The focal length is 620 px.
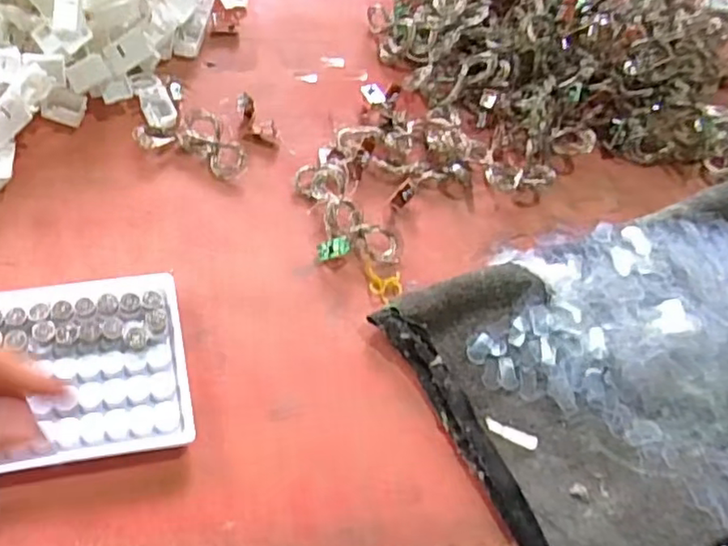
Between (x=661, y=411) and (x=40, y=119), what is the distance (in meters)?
0.39

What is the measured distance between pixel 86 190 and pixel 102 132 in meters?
0.05

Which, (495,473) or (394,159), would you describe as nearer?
(495,473)

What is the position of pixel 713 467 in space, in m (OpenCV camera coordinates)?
(0.166, 0.096, 0.338)

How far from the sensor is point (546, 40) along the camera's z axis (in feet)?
1.46

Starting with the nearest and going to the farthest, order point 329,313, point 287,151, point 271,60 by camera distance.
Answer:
point 329,313 → point 287,151 → point 271,60

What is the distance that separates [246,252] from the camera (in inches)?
13.93

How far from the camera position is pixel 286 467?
29.3cm

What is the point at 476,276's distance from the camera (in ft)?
1.18

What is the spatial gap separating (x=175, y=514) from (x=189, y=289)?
0.12 meters

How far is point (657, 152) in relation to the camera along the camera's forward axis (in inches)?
18.02

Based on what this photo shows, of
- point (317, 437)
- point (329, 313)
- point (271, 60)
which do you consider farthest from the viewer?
point (271, 60)

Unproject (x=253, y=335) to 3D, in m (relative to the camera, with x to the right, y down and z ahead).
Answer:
(-0.061, 0.034, 0.327)

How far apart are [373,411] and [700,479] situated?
0.518 feet

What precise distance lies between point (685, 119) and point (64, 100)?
40.5 cm

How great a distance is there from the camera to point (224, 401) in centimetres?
30.4

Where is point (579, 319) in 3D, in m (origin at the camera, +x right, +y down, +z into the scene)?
(0.112, 0.026, 0.360)

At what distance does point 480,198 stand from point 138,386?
24.3cm

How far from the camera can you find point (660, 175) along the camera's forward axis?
459 mm

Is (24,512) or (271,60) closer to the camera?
(24,512)

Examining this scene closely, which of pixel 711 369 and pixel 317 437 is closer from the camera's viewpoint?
pixel 317 437

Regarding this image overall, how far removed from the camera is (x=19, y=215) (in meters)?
0.33

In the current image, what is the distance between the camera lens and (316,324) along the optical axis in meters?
0.34
